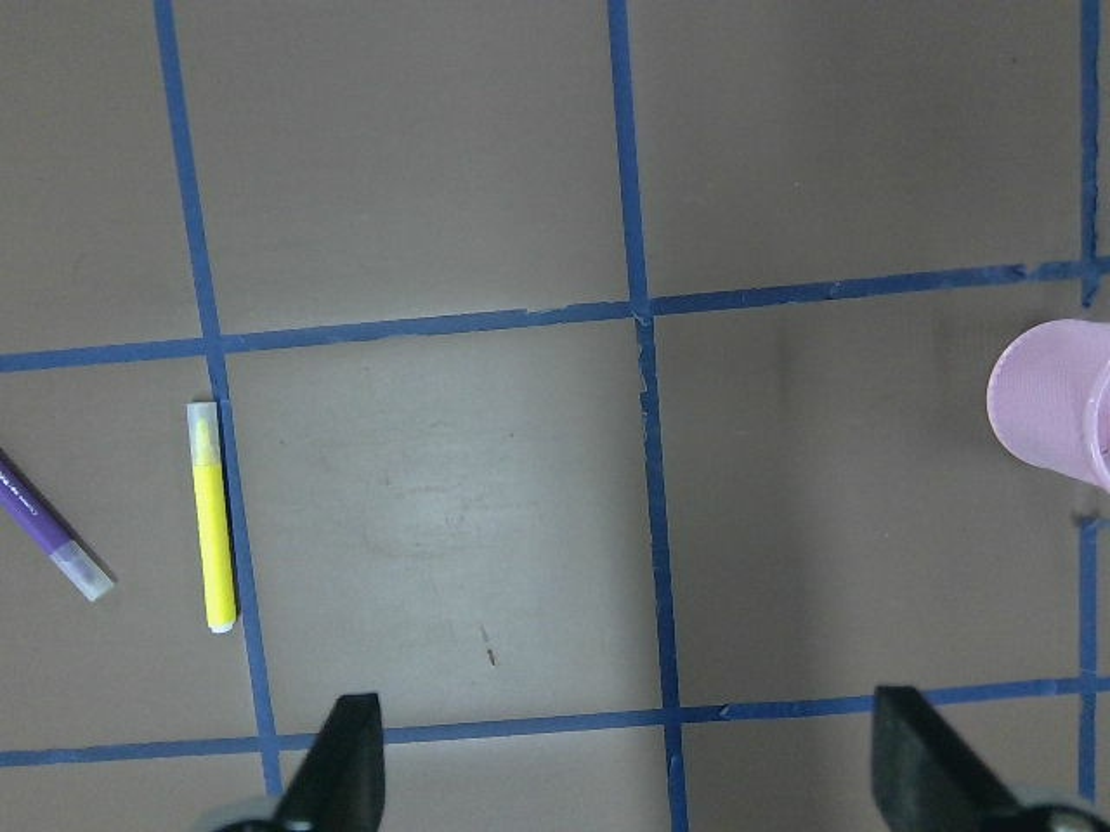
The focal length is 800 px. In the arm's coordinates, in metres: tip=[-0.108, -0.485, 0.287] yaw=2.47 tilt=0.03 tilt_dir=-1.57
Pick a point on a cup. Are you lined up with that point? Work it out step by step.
Cup: pixel (1057, 404)
Where the gripper would land: (595, 473)
Gap right in the picture ~ 0.216 m
Gap up in the picture ~ 0.039 m
Picture right, in the arm's axes = (cos(yaw), sin(yaw)) = (cos(2.47), sin(2.47)) = (-0.783, 0.622)
Picture up, in the arm's axes = (-sin(yaw), cos(yaw)) = (-0.622, -0.783)
Move = gap right * picture right + gap up * picture up = 0.216 * (-0.783, 0.622) + 0.039 * (-0.622, -0.783) = (-0.193, 0.104) m
Target = tip + move = (-0.108, -0.485) + (-0.193, 0.104) = (-0.301, -0.381) m
Length of the move = sqrt((-0.193)**2 + 0.104**2) = 0.219 m
Lined up (within 0.02 m)? 0.219 >= 0.02, so no
